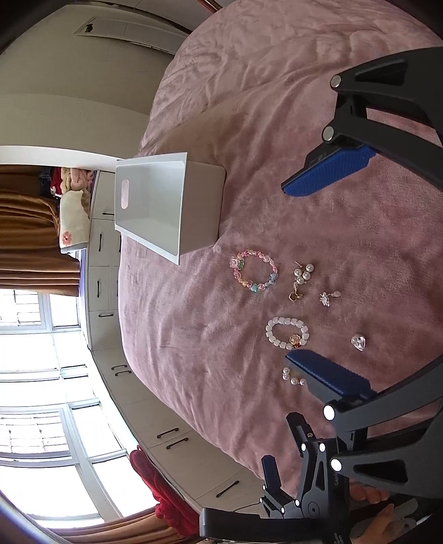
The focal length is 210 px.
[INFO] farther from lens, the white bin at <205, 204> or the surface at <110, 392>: surface at <110, 392>
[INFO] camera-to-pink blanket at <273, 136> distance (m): 0.261
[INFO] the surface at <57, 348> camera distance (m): 1.615
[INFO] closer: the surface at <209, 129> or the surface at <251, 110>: surface at <251, 110>
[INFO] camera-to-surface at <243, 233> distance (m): 0.344
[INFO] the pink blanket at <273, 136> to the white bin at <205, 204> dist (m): 0.160
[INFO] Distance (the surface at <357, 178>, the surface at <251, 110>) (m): 0.202
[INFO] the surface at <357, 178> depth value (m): 0.206
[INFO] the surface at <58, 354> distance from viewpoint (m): 1.622
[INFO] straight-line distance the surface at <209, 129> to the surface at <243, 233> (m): 0.218
